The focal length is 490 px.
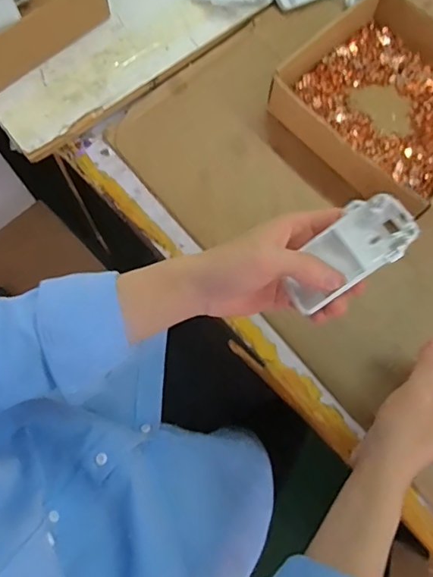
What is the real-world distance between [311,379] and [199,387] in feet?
0.668

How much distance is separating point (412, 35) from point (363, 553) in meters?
0.510

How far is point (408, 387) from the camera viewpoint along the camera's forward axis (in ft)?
1.350

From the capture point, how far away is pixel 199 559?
0.481 meters

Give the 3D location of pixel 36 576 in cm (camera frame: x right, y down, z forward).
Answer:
(-11.7, 18.4, 32.7)

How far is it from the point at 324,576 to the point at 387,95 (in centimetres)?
48.8

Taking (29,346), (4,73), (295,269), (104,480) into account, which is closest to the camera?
(295,269)

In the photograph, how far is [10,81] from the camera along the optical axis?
0.534m

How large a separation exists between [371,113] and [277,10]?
0.179m

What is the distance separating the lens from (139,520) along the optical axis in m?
0.472

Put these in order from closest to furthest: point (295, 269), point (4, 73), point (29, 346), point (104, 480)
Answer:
point (295, 269)
point (29, 346)
point (104, 480)
point (4, 73)

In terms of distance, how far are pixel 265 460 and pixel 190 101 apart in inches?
16.61

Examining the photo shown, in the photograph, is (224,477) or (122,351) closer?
(122,351)

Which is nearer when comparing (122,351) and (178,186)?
(122,351)

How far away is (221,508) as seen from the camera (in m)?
0.515

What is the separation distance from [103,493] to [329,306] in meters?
0.280

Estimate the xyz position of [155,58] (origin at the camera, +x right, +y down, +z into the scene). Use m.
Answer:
(-0.073, -0.275, 0.554)

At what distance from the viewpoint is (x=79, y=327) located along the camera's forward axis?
15.77 inches

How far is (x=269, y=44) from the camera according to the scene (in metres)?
0.582

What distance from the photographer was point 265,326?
0.507 m

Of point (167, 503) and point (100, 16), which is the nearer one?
point (167, 503)

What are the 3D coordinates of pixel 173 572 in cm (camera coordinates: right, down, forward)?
(-4.0, 25.2, 46.2)

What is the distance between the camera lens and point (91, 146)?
551 mm
